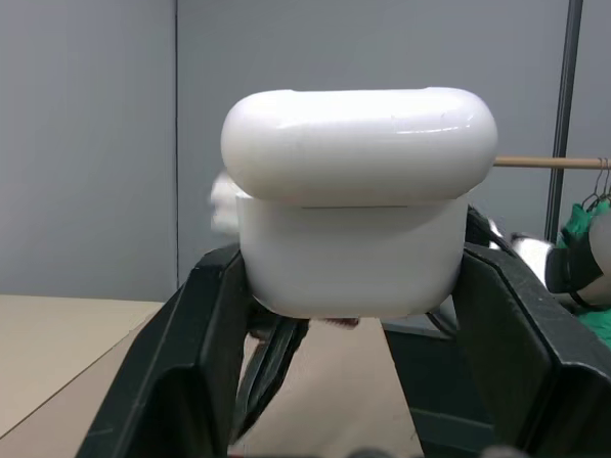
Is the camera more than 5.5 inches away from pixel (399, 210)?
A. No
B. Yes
A.

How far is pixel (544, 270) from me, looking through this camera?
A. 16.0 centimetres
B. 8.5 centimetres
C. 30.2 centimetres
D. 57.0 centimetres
C.

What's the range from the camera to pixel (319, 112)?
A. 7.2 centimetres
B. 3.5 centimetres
A.

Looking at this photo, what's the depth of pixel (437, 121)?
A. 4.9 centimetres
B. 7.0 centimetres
B.

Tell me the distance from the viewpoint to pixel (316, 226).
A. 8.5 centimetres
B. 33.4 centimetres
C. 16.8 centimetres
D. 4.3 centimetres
A.

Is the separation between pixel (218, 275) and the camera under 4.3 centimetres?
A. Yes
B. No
B.

